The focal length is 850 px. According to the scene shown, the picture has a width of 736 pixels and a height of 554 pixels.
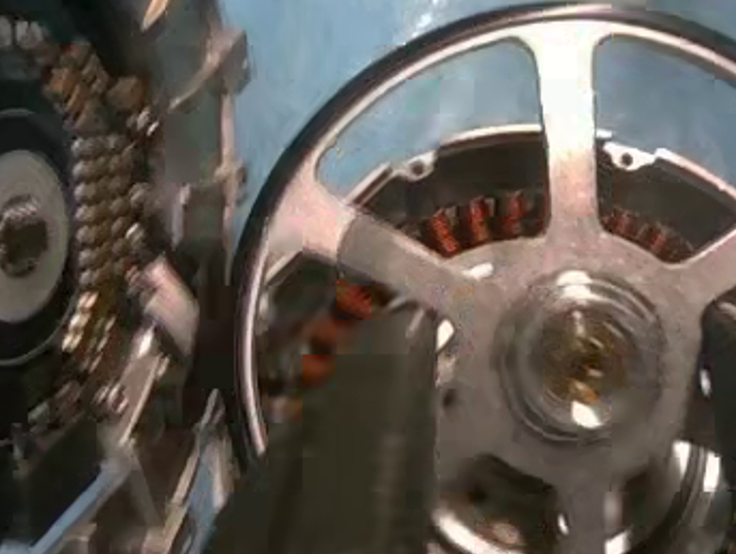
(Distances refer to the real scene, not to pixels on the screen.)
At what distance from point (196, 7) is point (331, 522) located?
0.07 meters

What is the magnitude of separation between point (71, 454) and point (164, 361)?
0.02m

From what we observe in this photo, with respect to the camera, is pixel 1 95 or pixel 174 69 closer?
pixel 1 95

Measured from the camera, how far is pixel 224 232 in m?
0.12

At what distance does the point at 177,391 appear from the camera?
11.3cm

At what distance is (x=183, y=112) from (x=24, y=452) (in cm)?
4.6

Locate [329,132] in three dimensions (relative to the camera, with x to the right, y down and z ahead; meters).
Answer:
(-0.005, -0.020, 0.117)

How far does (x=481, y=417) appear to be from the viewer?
4.22 inches

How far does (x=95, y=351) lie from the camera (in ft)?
0.34

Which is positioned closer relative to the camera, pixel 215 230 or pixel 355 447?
pixel 355 447

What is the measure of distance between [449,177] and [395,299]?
0.111 feet

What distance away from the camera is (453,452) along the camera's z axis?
0.11 metres

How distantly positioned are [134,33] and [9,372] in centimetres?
4.1

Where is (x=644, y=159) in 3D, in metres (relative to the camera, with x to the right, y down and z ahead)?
(0.042, -0.017, 0.123)

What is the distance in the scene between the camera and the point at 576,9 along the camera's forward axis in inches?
4.31

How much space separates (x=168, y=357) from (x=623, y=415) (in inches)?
2.28

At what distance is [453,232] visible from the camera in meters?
0.12

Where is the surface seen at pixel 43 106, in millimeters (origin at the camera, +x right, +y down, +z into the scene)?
(-33, -18, 93)

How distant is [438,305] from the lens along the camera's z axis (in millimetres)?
107

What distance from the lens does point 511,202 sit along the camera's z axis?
121 mm

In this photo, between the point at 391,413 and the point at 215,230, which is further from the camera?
the point at 215,230
